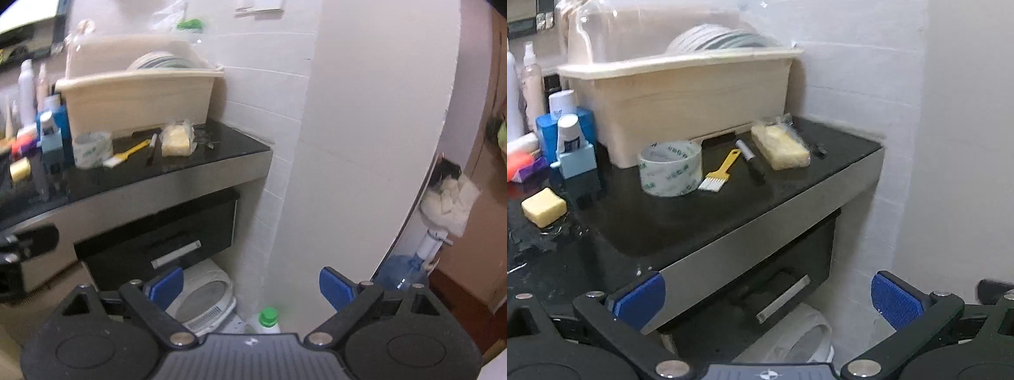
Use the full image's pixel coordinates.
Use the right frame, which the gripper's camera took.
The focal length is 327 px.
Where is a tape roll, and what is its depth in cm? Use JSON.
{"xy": [669, 167], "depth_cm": 36.9}
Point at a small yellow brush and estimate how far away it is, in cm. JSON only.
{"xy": [721, 171], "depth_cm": 44.3}
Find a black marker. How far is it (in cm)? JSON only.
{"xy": [752, 161], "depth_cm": 48.2}
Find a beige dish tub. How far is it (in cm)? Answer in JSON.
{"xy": [682, 99], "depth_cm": 47.0}
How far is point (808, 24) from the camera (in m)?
0.606
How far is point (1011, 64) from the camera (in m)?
0.375
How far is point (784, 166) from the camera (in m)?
0.466
